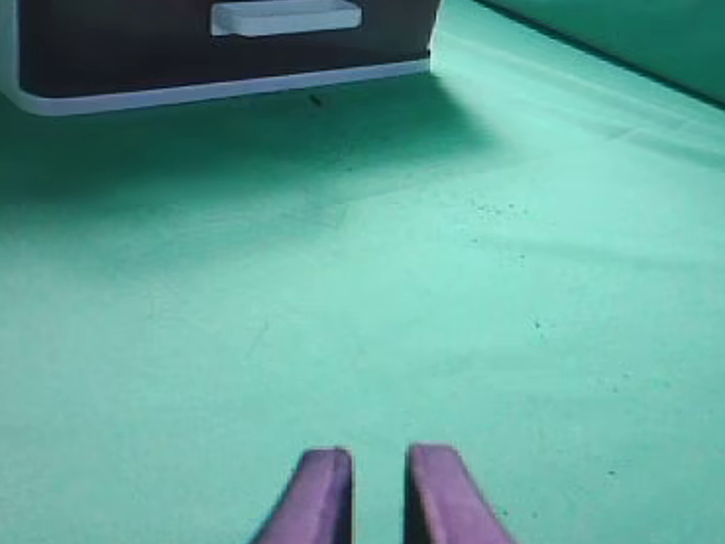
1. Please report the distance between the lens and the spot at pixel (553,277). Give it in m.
0.532 meters
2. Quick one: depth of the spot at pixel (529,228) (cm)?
57.6 centimeters
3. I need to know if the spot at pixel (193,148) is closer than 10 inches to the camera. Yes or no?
No
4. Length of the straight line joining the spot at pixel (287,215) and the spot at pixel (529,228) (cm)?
14.7 centimeters
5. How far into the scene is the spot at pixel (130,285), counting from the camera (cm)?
44.9 centimeters
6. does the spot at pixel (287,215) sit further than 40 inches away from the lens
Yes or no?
No
